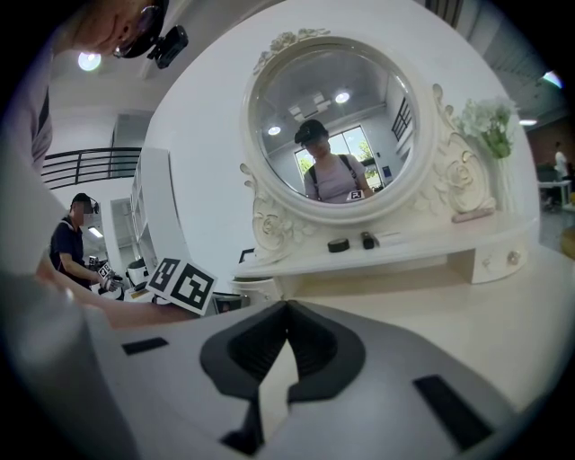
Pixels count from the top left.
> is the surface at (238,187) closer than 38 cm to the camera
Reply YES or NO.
NO
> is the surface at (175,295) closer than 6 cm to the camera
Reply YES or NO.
NO
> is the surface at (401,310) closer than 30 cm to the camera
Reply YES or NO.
YES
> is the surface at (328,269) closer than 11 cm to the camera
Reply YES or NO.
NO
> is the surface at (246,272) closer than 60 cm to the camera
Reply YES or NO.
YES
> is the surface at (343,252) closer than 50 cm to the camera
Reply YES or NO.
YES
